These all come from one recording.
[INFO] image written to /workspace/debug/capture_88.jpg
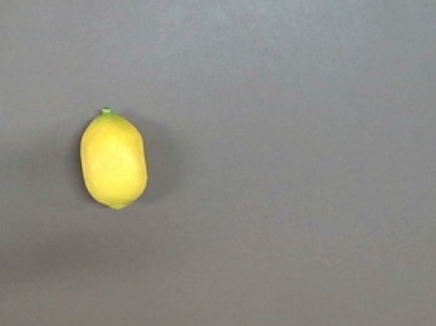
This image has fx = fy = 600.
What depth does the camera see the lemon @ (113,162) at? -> 52.9 centimeters
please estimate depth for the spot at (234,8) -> 56.8 centimeters
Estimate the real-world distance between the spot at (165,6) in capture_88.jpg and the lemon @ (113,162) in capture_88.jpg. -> 15.5 centimeters
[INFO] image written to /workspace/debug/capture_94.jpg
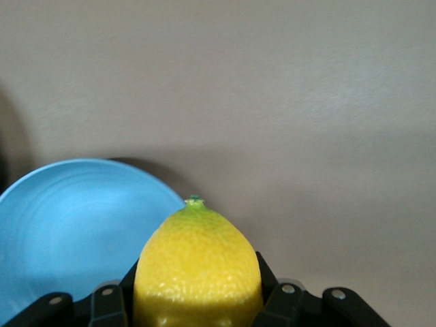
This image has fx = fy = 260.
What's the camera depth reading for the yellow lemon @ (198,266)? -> 10.8 centimeters
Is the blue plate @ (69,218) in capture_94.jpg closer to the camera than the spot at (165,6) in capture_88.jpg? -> yes
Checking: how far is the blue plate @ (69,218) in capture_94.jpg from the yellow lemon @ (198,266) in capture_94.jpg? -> 17.5 centimeters
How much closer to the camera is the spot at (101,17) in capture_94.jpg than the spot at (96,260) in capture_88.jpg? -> 37.7 centimeters
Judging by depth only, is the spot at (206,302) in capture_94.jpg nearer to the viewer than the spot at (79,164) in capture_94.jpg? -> yes
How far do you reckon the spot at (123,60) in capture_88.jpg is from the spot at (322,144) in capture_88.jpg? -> 20.9 centimeters
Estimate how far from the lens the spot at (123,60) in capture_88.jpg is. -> 56.5 centimeters
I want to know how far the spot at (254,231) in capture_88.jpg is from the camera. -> 60.9 centimeters
